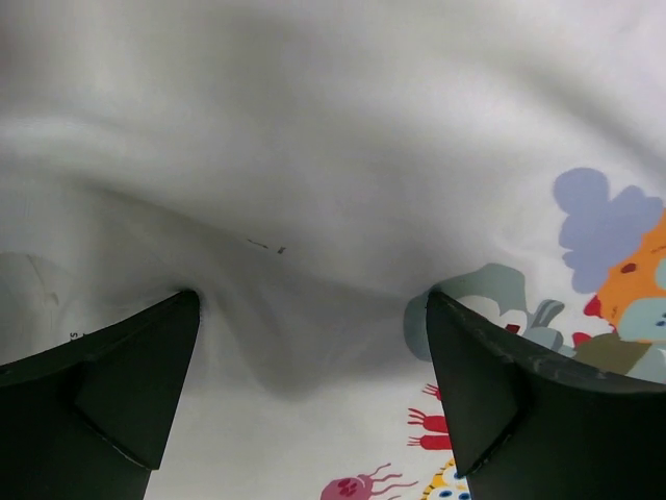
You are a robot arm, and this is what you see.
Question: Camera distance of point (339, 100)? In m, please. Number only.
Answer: 0.117

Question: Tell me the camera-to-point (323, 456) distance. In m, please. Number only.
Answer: 0.193

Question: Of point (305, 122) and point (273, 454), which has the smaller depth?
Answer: point (305, 122)

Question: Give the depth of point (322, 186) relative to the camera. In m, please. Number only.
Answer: 0.130

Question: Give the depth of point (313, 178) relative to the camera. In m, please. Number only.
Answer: 0.128

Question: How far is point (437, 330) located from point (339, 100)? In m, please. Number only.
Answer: 0.078

